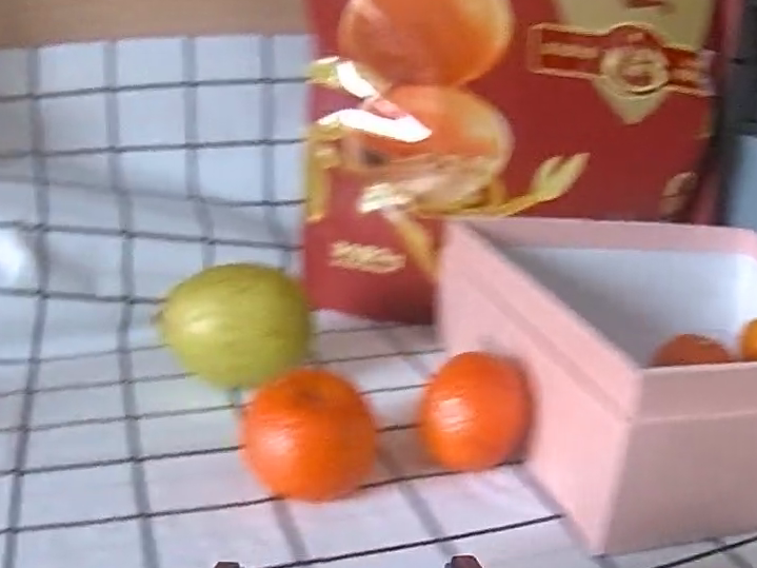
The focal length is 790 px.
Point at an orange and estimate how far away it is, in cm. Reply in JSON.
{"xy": [306, 428], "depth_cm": 26.0}
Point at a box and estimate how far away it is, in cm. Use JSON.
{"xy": [645, 456], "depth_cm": 23.3}
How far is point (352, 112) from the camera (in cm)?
41.0
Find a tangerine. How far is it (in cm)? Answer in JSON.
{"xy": [476, 404], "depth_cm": 28.0}
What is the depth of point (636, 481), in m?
0.237
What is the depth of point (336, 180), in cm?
42.9
